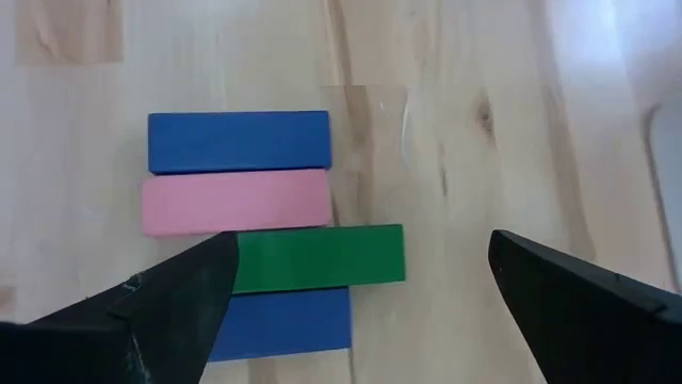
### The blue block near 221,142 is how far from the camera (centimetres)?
Approx. 14.2 cm

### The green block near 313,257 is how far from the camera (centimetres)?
Approx. 14.2 cm

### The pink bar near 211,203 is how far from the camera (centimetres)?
Approx. 13.9 cm

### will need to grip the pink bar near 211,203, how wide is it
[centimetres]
Approx. 2.3 cm

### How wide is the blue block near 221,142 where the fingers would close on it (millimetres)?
Approx. 24 mm

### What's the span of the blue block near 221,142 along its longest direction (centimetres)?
Approx. 7.3 cm

